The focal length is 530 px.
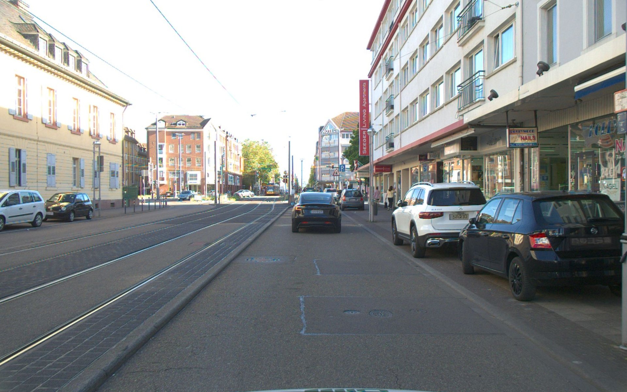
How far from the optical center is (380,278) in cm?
918

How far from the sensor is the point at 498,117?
15269 mm

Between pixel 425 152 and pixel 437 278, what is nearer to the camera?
pixel 437 278

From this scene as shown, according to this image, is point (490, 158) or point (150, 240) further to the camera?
point (490, 158)

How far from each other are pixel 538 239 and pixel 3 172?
2930 centimetres

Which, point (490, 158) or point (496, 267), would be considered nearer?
point (496, 267)

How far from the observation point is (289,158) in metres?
57.8

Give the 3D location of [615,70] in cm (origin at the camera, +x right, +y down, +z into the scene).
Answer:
(481, -190, 856)

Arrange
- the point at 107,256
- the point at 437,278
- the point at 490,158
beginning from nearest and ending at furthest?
the point at 437,278 < the point at 107,256 < the point at 490,158

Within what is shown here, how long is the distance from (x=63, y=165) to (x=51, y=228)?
43.6 feet

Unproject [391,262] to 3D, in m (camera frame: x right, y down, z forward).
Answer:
(1.57, 1.42, 11.38)

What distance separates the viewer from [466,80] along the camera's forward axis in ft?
72.1

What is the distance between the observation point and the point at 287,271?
32.6 feet

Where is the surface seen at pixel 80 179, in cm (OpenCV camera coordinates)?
(-1715, -92, 3798)

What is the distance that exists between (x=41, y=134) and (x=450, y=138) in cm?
2555

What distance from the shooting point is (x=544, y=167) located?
51.6 feet

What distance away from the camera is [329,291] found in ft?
26.2

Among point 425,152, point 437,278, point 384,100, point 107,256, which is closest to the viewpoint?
point 437,278

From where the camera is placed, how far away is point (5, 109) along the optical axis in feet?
93.8

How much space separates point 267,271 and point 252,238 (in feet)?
19.5

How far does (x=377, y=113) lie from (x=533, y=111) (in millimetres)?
38552

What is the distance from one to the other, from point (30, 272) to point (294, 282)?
15.5 ft

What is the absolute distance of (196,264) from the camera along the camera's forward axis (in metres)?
10.4
